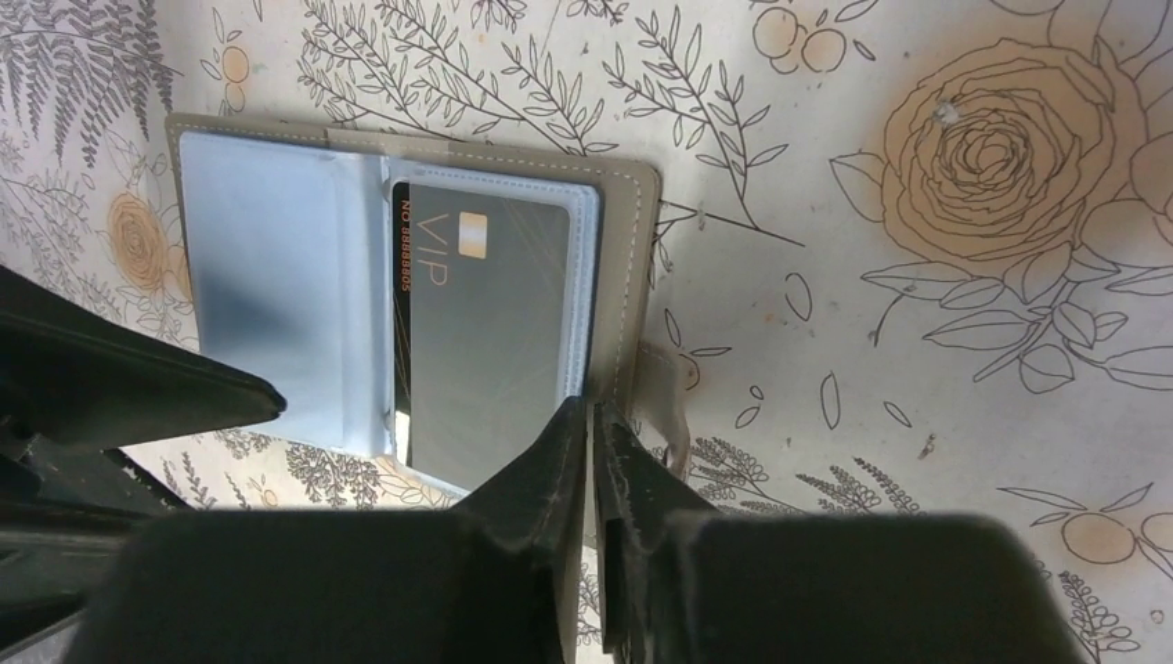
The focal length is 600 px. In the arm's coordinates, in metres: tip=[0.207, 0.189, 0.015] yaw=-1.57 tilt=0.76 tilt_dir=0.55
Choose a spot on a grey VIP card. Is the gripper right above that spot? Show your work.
Grey VIP card: at (477, 383)
Where the gripper would land: (608, 398)
Error right in the image: about -0.034 m
Error up in the image: about 0.003 m
Image right, in the arm's axes = (cos(yaw), sin(yaw)) = (cos(-1.57), sin(-1.57)) = (0.001, -1.000)
Image up, in the arm's axes = (-sin(yaw), cos(yaw)) = (1.000, 0.001)
Move = error right * image right + error up * image up = -0.034 * (0.001, -1.000) + 0.003 * (1.000, 0.001) = (0.003, 0.034) m
Goal = tip + move = (0.207, 0.189) + (0.003, 0.034) = (0.210, 0.223) m
Distance to move = sqrt(0.003^2 + 0.034^2) = 0.034 m
Lined up (within 0.02 m)? 0.034 >= 0.02, so no
